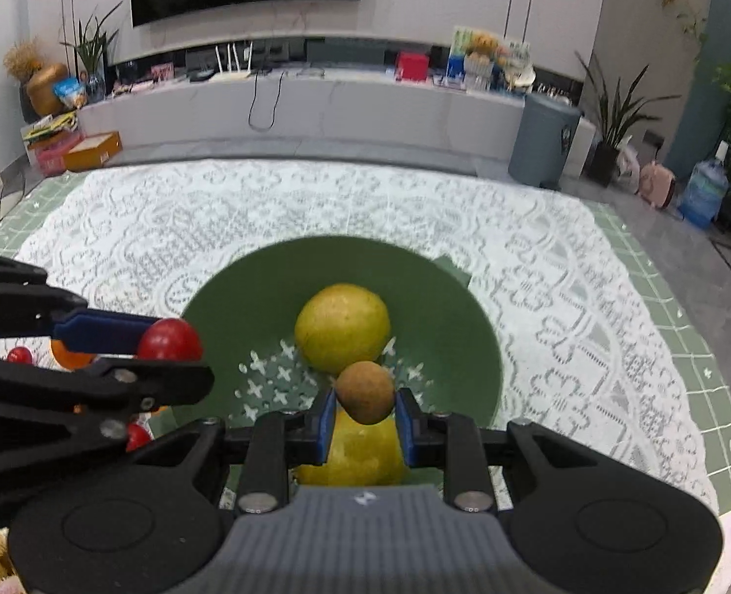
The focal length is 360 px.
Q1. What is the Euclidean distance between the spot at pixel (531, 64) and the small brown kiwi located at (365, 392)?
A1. 202.1 centimeters

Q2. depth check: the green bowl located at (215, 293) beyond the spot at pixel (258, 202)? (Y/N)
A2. N

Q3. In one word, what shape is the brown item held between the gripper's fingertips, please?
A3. Round

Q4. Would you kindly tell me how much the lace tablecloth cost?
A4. I can't tell from the photo.

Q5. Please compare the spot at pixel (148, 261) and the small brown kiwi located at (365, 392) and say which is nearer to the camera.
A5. the small brown kiwi located at (365, 392)

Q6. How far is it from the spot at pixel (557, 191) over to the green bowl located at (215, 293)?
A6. 164.3 centimeters

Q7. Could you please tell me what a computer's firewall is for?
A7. Blocking unwanted network traffic.

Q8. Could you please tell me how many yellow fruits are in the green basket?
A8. There are two yellow fruits in the basket.

